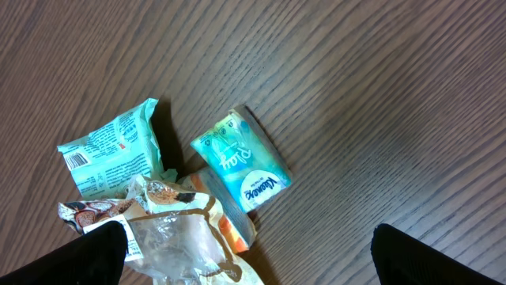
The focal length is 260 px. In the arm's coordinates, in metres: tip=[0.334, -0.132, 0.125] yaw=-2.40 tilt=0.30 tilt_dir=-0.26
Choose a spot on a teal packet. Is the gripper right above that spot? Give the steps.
Teal packet: at (234, 146)
Where the gripper would land: (274, 164)
Error right in the picture ≈ -0.030 m
Error up in the picture ≈ 0.013 m
Picture right, in the arm's axes = (cos(yaw), sin(yaw)) = (cos(-2.40), sin(-2.40)) = (-0.737, -0.675)
Picture up, in the arm's axes = (-sin(yaw), cos(yaw)) = (0.675, -0.737)
Move = error right × picture right + error up × picture up = -0.030 × (-0.737, -0.675) + 0.013 × (0.675, -0.737) = (0.031, 0.011) m
Target = tip + move = (0.334, -0.132) + (0.031, 0.011) = (0.365, -0.121) m
Distance to move = √(0.031² + 0.011²) = 0.033 m
Lined up (within 0.02 m)? 0.033 ≥ 0.02, so no
